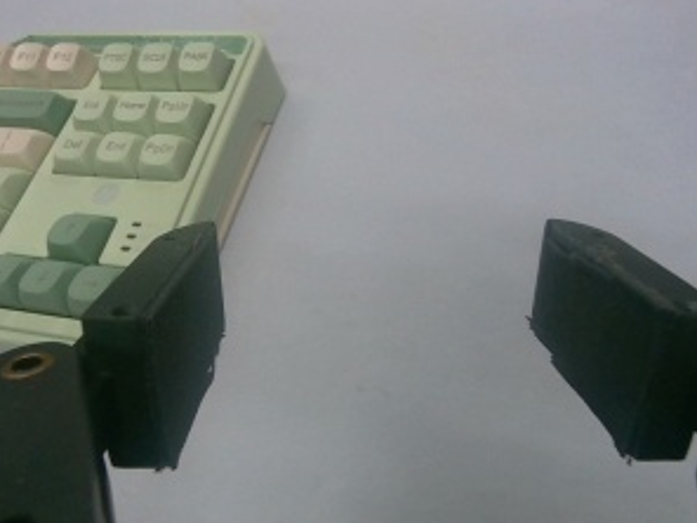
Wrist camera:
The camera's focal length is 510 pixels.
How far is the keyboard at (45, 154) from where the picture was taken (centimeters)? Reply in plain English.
The keyboard at (45, 154) lies at roughly 20.4 cm from the camera.
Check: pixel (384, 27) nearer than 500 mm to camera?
Yes
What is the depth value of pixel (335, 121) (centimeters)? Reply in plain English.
Looking through the camera, pixel (335, 121) is about 23.5 cm away.
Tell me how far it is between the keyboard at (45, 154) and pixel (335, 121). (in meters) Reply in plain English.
The distance of the keyboard at (45, 154) from pixel (335, 121) is about 0.122 m.
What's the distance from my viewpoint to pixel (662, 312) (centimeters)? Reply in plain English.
The camera is separated from pixel (662, 312) by 7.1 cm.
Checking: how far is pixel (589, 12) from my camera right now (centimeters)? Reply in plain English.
Relative to the camera, pixel (589, 12) sits at a depth of 25.5 cm.
